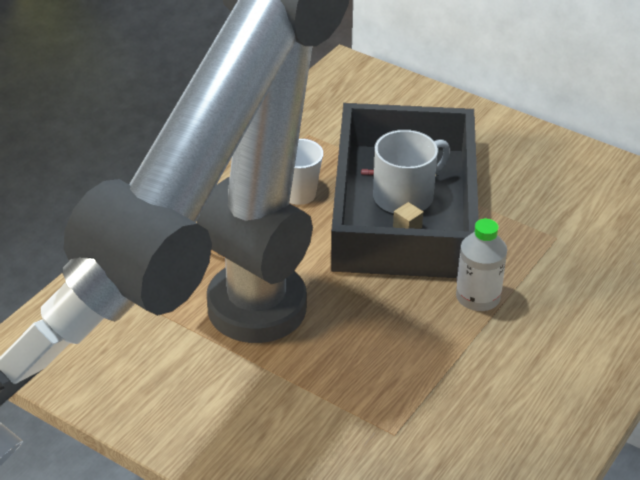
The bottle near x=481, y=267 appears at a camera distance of 5.5 feet.
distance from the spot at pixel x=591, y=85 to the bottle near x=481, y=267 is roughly 1.7 feet
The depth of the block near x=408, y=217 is 6.0 feet.
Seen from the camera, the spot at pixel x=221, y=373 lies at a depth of 5.4 feet.
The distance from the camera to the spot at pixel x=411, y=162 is 6.3 feet.
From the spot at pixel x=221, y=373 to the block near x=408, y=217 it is 1.2 feet.
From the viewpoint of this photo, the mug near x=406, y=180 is 6.0 feet away.
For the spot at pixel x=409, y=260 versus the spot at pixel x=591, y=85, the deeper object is the spot at pixel x=591, y=85.
